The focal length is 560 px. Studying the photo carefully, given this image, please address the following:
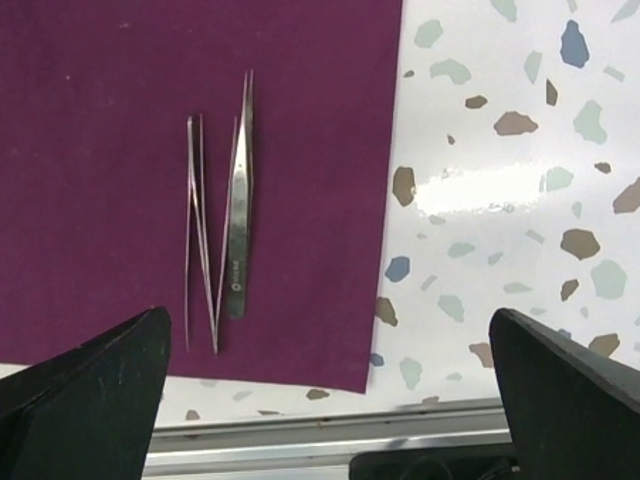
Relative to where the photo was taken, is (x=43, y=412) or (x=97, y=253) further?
(x=97, y=253)

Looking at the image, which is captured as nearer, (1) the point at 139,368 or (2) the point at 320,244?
(1) the point at 139,368

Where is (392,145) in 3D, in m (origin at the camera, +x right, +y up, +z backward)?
(0.036, 0.047, -0.280)

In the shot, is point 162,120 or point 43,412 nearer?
point 43,412

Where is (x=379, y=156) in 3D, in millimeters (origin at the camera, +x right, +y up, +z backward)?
(30, 42, -282)

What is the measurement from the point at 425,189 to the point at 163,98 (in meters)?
0.138

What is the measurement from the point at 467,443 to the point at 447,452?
0.013 metres

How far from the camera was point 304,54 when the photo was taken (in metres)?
0.269

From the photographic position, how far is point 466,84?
0.882 ft

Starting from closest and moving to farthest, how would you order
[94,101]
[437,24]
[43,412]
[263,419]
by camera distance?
[43,412] → [437,24] → [94,101] → [263,419]

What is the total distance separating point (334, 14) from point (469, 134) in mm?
86

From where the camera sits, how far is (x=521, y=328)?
124mm

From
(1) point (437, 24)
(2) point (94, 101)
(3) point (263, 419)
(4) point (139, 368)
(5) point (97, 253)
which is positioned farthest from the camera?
(3) point (263, 419)

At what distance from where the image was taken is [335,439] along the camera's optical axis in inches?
13.22

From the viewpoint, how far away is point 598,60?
261 mm

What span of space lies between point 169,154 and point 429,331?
169mm

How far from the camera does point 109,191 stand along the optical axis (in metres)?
0.296

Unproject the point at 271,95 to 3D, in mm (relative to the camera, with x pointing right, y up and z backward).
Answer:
(-23, 70, -275)

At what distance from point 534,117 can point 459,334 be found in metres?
0.123

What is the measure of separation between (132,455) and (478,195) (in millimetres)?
217

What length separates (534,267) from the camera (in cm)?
29.6

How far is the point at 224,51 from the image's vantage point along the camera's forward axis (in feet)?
0.888

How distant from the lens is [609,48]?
259 millimetres
